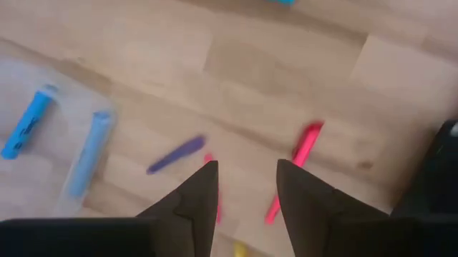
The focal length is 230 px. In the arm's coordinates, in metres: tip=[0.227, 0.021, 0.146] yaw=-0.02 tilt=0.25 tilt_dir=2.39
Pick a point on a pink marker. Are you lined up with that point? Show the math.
Pink marker: at (310, 134)
Going straight down, the gripper lands at: (262, 120)
Offset right in the picture ≈ 0.051 m
Offset up in the picture ≈ -0.012 m
Picture right, in the arm's axes = (cos(yaw), sin(yaw)) = (cos(-0.02), sin(-0.02)) = (1.000, -0.020)
Picture up, in the arm's axes = (-sin(yaw), cos(yaw)) = (0.020, 1.000)
Move = offset right * picture right + offset up * picture up = 0.051 * (1.000, -0.020) + (-0.012) * (0.020, 1.000) = (0.051, -0.013) m
New position = tip + move = (0.227, 0.021) + (0.051, -0.013) = (0.278, 0.008) m
Distance to move = sqrt(0.051^2 + (-0.013)^2) = 0.053 m
Lined up (within 0.02 m)? 0.053 >= 0.02, so no
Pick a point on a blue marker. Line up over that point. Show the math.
Blue marker: at (102, 120)
Going straight down, the gripper lands at: (262, 120)
Offset right in the picture ≈ -0.192 m
Offset up in the picture ≈ -0.003 m
Picture right, in the arm's axes = (cos(yaw), sin(yaw)) = (cos(-0.02), sin(-0.02)) = (1.000, -0.020)
Picture up, in the arm's axes = (-sin(yaw), cos(yaw)) = (0.020, 1.000)
Move = offset right * picture right + offset up * picture up = -0.192 * (1.000, -0.020) + (-0.003) * (0.020, 1.000) = (-0.192, 0.001) m
New position = tip + move = (0.227, 0.021) + (-0.192, 0.001) = (0.035, 0.022) m
Distance to move = sqrt((-0.192)^2 + 0.001^2) = 0.192 m
Already lined up (within 0.02 m)? 0.192 >= 0.02, so no
